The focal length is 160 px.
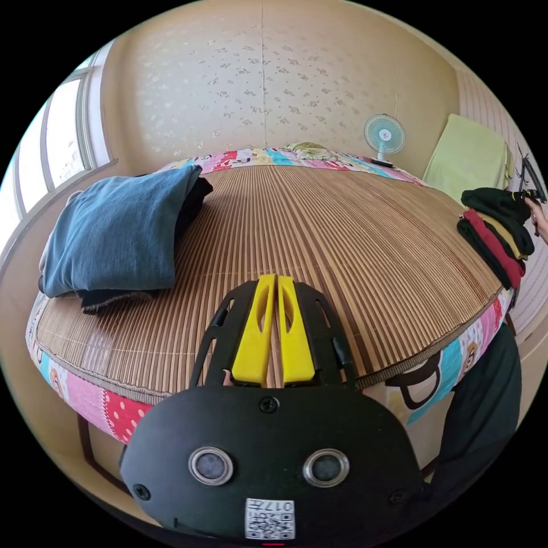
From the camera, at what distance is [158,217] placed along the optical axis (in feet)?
0.618

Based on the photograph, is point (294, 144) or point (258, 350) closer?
point (258, 350)

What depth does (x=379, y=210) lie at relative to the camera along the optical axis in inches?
15.47

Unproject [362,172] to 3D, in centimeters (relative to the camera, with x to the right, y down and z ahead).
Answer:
(51.7, -64.8, 76.3)

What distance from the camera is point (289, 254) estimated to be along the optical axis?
252 mm

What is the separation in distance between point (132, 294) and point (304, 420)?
249 mm

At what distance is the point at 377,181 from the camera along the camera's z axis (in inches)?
25.65

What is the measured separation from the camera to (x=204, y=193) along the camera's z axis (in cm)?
37.5

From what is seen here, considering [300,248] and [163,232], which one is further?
[300,248]

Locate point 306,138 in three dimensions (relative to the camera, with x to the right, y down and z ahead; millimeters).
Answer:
(294, -1408, 1218)

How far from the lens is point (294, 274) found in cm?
22.3

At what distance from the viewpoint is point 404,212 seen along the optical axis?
41.2cm

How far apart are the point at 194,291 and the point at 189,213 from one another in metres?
0.221

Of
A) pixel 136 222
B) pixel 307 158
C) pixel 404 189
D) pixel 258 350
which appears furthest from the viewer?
pixel 307 158

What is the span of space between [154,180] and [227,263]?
257 mm

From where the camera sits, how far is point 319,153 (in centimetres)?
101.3

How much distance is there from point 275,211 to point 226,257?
0.181 metres

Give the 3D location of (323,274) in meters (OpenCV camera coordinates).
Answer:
(0.066, -0.008, 0.223)

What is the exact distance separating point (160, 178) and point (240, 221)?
207 millimetres

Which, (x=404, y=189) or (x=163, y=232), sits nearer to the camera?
(x=163, y=232)

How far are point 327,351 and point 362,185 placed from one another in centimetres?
75.4

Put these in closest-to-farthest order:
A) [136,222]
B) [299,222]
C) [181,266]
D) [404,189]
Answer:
[136,222], [181,266], [299,222], [404,189]

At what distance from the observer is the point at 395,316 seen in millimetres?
175
